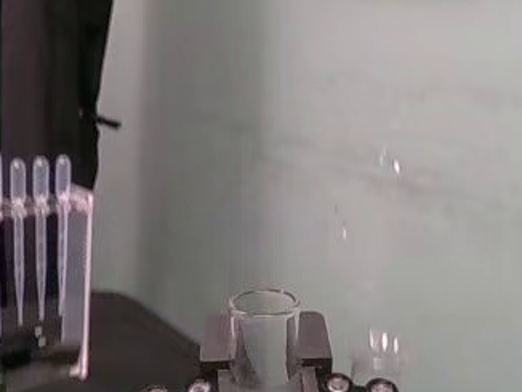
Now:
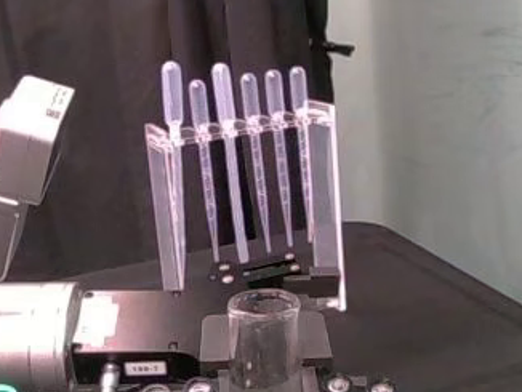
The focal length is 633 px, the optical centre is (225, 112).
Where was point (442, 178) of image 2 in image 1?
[188, 249]
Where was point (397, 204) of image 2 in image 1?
[148, 270]
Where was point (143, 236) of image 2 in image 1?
out of view
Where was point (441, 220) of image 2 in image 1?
[184, 287]
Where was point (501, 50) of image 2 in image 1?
[244, 144]
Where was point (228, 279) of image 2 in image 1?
out of view
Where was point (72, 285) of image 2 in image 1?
out of view
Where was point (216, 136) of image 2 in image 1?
out of view
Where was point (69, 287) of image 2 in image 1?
out of view
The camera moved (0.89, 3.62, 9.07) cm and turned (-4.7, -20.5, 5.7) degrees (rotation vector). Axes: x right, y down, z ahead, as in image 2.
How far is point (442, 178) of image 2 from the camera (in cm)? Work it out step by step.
Match in image 1: (188, 249)
Lens distortion: small
With the camera's turn undone = (188, 249) rotated by (4.7, 20.5, -5.7) degrees = (431, 192)
Shift in y = 192 - 178 = 14 px
Pixels from centre = 192 - 112 = 80 px
Depth = (focal length * move down - pixels from centre * move ahead) / shift = (633 * 3.62 - 80 * 9.07) / 14 = (2291.46 - 725.6) / 14 = 1565.86 / 14 = 111.8 cm
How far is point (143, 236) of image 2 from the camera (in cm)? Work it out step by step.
Match in image 1: out of view, so can't triangulate
Estimated depth ~ 121.9 cm
